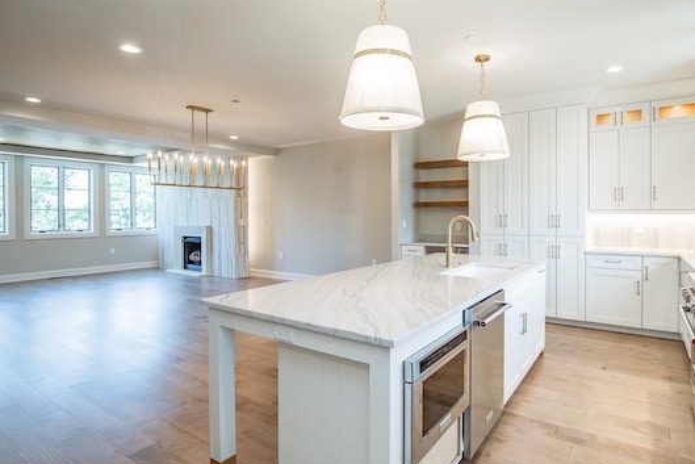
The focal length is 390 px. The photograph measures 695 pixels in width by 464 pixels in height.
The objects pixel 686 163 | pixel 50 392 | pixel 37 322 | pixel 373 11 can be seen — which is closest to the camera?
pixel 373 11

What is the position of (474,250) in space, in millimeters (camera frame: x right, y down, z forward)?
(1670, 238, 5032)

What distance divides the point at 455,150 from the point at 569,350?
3.15 metres

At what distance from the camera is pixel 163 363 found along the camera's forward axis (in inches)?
144

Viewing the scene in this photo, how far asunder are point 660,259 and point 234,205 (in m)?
7.24

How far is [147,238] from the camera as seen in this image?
10425 mm

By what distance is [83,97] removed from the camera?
4765 millimetres

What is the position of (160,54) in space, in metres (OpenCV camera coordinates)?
(-1.57, -1.51, 3.45)

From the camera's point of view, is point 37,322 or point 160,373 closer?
point 160,373

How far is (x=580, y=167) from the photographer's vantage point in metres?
4.26

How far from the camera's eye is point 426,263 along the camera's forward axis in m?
3.15

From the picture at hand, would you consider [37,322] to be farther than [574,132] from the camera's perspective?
Yes

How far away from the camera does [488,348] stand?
2109 millimetres

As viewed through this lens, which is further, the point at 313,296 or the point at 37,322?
the point at 37,322

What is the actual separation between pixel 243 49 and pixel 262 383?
2.73m

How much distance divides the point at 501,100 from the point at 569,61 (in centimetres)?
126

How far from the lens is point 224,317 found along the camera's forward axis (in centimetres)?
194

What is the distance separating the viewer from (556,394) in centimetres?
278

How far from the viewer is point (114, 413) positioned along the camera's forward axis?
279 cm

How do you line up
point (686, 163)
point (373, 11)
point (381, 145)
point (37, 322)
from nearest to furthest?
point (373, 11)
point (686, 163)
point (37, 322)
point (381, 145)

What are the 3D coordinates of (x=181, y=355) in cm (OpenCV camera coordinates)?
(-153, 115, 384)

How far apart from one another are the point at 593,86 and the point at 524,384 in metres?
3.18

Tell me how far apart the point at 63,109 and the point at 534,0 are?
18.4 feet
